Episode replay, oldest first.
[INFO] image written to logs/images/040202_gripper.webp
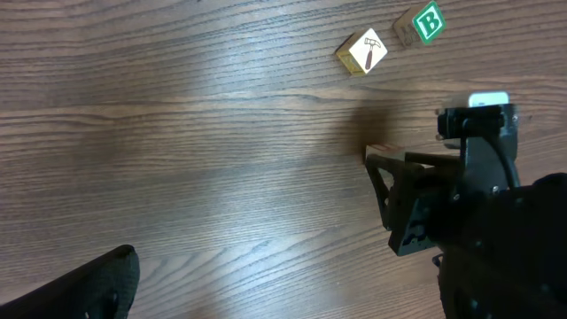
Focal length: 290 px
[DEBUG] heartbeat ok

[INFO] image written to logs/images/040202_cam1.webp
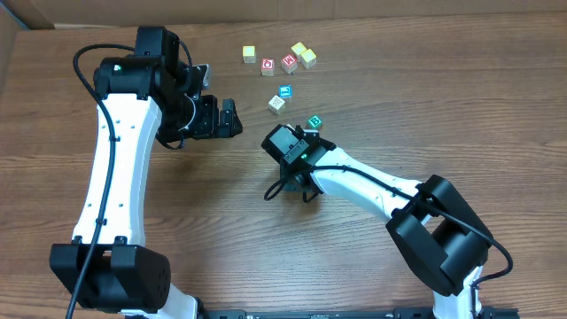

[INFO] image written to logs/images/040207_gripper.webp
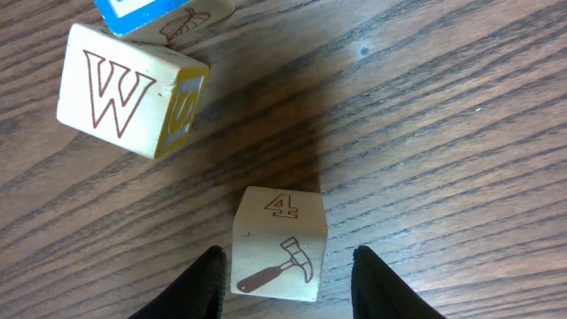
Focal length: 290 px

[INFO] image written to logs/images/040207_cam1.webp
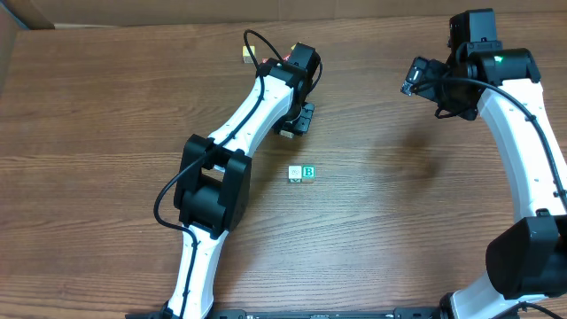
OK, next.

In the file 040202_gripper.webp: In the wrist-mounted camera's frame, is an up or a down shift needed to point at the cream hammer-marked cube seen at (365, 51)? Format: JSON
{"estimate": "up"}
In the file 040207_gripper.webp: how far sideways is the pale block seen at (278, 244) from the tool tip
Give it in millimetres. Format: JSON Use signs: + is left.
{"left_mm": 1}
